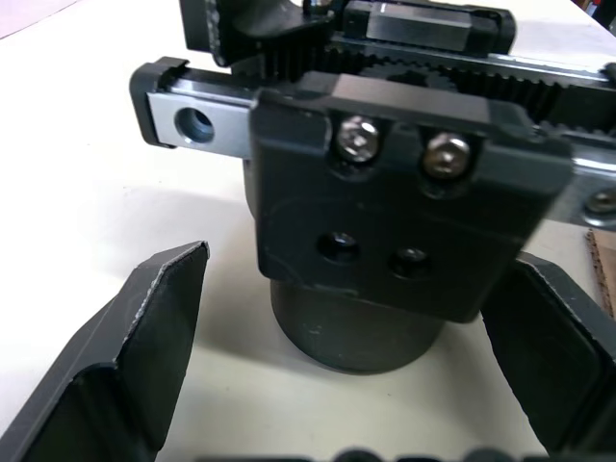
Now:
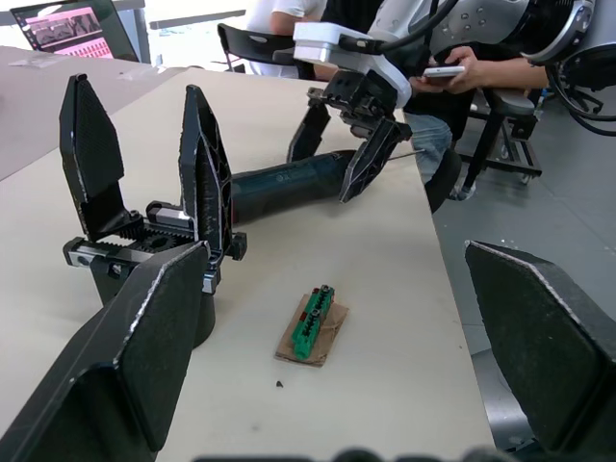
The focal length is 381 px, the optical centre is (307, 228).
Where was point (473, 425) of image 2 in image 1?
out of view
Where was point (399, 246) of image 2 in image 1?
out of view
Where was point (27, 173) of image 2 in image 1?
[25, 43]
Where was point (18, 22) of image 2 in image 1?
out of view
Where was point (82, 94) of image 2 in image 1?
out of view
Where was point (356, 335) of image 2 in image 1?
out of view
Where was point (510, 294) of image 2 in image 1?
on the gripper
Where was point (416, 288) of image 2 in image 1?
out of view
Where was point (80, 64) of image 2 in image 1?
out of view
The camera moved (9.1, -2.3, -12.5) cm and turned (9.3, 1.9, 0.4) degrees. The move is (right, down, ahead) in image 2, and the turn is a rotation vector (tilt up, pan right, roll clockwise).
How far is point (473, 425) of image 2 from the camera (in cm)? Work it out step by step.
Match in image 1: out of view, so can't triangulate
Depth by eye: about 18.9 cm
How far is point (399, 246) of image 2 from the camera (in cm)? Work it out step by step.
Match in image 1: out of view, so can't triangulate
Depth by eye: about 30.7 cm
